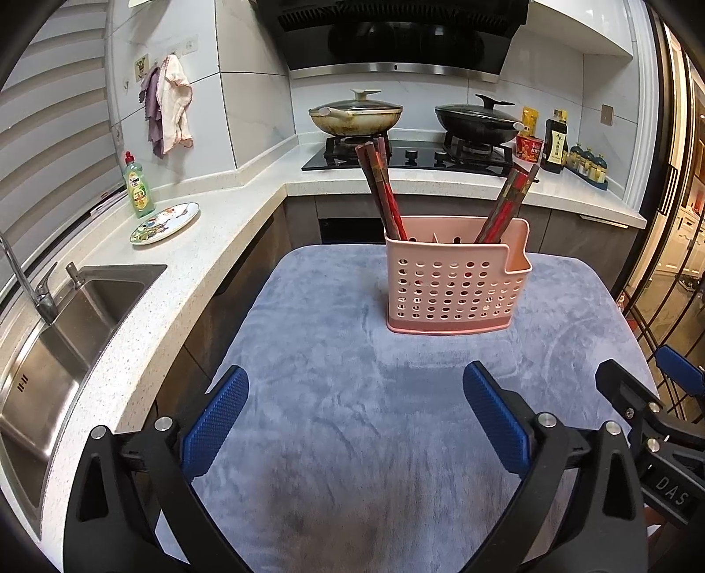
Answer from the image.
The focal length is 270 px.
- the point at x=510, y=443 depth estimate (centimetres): 6.6
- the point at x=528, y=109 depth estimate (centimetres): 84.3
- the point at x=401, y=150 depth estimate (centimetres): 88.8
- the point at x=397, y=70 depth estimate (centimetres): 83.1
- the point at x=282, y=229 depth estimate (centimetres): 72.5
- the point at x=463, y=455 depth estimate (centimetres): 22.4
